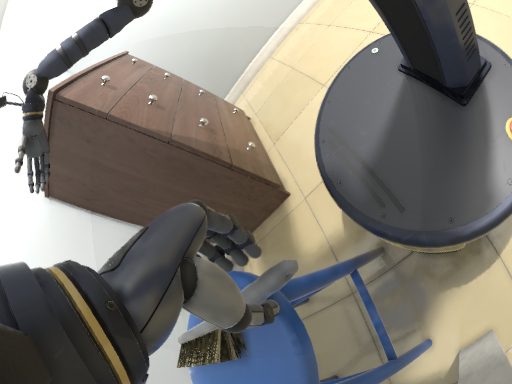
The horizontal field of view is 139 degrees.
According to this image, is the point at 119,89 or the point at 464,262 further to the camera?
the point at 119,89

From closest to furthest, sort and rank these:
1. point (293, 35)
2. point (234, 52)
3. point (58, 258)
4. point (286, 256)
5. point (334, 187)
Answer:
1. point (334, 187)
2. point (58, 258)
3. point (286, 256)
4. point (293, 35)
5. point (234, 52)

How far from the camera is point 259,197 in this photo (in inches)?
33.14

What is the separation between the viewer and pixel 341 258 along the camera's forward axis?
60.6 cm

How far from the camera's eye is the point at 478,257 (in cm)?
28.0

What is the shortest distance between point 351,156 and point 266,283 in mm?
322

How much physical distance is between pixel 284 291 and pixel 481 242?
499mm

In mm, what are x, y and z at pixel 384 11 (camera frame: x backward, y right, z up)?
(-200, 202, 284)

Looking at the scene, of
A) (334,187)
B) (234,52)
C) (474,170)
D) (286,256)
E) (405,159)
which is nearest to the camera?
(474,170)

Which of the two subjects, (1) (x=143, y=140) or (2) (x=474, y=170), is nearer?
(2) (x=474, y=170)

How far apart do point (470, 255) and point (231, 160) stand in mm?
774

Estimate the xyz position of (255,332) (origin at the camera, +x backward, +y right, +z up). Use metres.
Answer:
(-0.206, -0.001, -0.162)

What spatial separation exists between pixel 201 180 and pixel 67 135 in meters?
0.49

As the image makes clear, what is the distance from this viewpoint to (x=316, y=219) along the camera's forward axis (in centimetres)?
73.8

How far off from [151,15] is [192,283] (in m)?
1.81

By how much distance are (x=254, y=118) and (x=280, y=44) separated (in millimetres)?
765

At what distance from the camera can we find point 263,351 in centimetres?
18.7

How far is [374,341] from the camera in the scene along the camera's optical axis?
418mm

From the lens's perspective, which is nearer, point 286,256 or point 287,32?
point 286,256

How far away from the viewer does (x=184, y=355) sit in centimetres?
24.5

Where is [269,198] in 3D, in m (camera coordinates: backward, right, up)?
(-0.861, 0.055, -0.027)

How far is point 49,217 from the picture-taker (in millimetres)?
508

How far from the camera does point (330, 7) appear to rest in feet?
3.42
